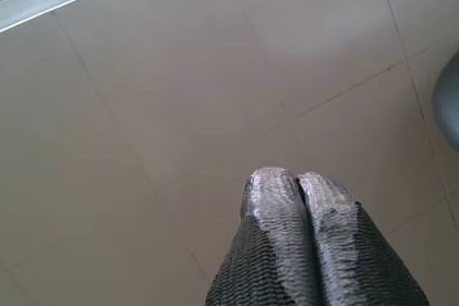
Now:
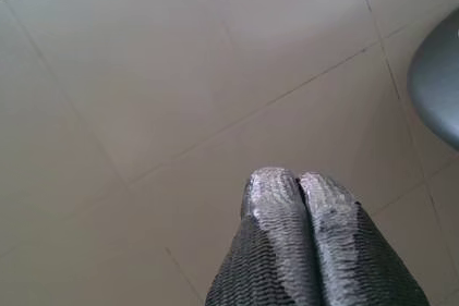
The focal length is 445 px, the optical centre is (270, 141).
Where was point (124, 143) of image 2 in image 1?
[158, 151]
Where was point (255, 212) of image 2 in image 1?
on the gripper
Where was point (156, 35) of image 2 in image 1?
[192, 50]
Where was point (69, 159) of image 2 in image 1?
[105, 165]
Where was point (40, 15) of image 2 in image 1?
[86, 30]
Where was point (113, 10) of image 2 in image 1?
[153, 26]
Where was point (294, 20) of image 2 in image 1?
[324, 38]
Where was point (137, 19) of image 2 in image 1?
[175, 34]
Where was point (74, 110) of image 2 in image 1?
[113, 119]
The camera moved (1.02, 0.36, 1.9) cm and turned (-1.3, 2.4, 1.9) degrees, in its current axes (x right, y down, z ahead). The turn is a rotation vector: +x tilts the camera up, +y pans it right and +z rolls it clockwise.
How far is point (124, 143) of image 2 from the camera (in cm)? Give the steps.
Same point in image 1: (158, 151)
Lens distortion: small
Corrected for the turn = (158, 151) rotated by (1.3, -2.4, -1.9) degrees = (138, 145)
Disparity in x = 138 - 124 = 14 px
Pixels from centre = 138 - 270 = -132 px
Depth = (focal length × move right - pixels from centre × move ahead) / disparity = (445 × 1.02 - (-132) × 1.9) / 14 = (453.9 - (-250.8)) / 14 = 704.7 / 14 = 50.3 cm
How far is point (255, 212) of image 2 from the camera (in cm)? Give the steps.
Same point in image 1: it moves with the camera, so can't triangulate
Estimated depth ≈ 7.3 cm
